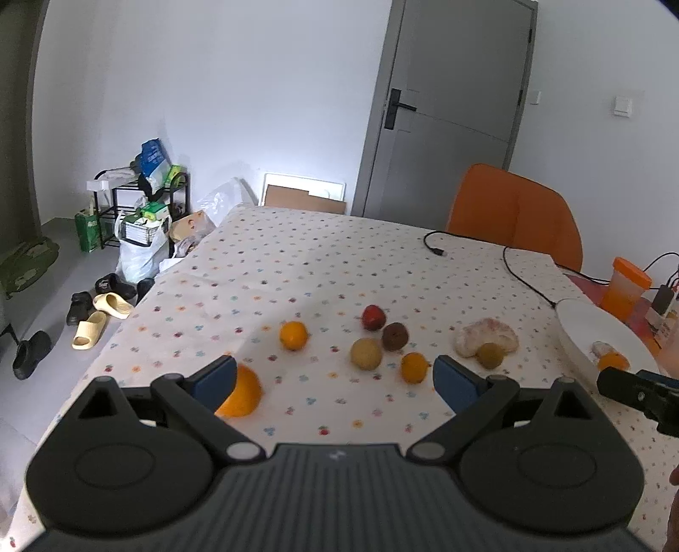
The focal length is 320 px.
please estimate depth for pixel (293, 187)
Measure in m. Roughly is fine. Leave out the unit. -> 1.7
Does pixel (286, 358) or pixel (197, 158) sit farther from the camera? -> pixel (197, 158)
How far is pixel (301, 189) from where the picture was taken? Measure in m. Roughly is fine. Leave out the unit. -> 1.7
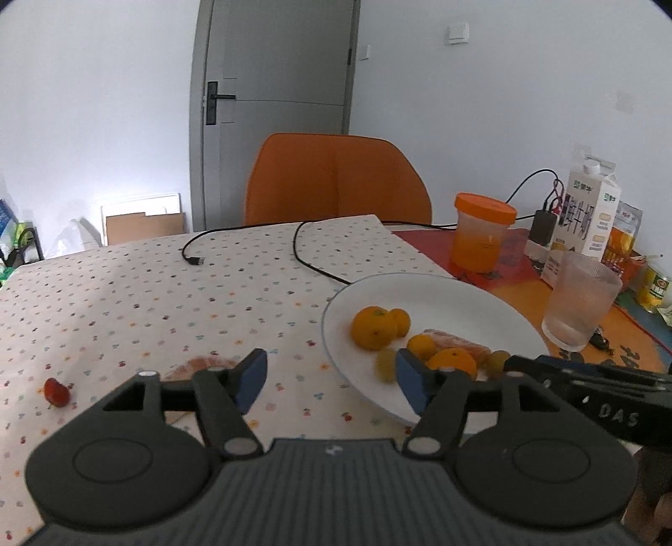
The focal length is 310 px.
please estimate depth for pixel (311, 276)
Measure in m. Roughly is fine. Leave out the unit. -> 0.4
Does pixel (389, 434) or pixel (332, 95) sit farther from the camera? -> pixel (332, 95)
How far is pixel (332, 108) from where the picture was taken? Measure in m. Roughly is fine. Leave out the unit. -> 1.6
